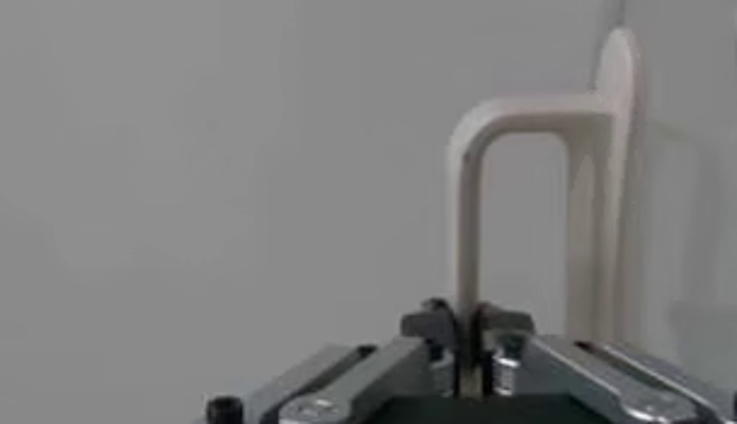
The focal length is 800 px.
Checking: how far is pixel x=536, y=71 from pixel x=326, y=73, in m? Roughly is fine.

about 0.15 m

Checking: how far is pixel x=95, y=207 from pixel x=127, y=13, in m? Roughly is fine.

about 0.15 m

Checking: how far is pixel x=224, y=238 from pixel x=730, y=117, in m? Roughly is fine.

about 0.38 m

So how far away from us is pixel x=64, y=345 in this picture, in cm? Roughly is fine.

about 67 cm

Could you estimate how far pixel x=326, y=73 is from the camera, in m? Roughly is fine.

about 0.56 m

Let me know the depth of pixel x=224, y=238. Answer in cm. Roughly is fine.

about 62 cm

